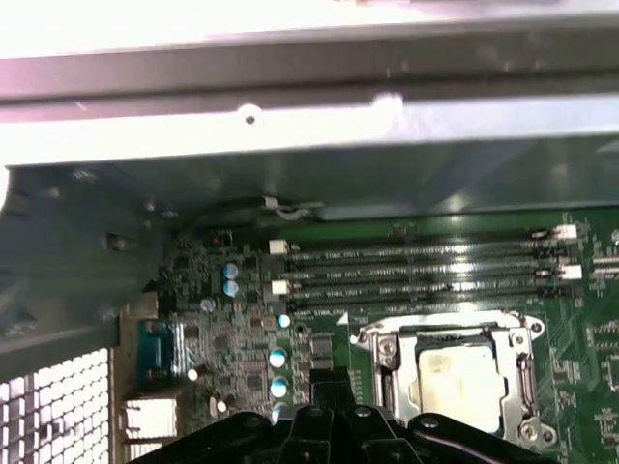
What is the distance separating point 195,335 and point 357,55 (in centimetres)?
17.8

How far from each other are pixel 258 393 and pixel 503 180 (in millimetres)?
156

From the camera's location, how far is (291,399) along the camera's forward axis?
201 mm

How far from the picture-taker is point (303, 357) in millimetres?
204

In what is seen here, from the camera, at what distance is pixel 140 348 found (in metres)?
0.193

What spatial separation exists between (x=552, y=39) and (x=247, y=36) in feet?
0.167

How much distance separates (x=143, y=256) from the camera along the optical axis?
0.149 metres

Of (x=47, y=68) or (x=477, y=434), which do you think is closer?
(x=47, y=68)

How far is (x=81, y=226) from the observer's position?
10.8 cm

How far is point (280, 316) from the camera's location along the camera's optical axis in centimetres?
19.8

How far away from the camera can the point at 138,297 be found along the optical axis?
0.603 ft

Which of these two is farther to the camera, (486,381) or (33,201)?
(486,381)

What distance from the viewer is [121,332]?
0.586 ft

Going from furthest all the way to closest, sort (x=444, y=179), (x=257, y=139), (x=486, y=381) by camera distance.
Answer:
(x=486, y=381)
(x=444, y=179)
(x=257, y=139)

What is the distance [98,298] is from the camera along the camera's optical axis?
130mm

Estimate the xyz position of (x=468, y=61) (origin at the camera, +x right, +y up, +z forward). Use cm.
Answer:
(2.7, 2.9, 6.3)

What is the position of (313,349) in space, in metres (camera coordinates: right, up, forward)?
(0.003, -0.059, 0.199)

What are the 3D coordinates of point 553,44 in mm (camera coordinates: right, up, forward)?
(41, 32, 63)

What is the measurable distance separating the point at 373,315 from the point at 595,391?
124 mm

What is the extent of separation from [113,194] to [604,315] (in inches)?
9.63

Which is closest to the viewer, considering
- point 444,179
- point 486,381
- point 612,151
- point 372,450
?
point 372,450

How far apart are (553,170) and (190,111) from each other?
128 mm

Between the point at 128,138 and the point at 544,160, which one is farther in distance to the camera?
the point at 544,160
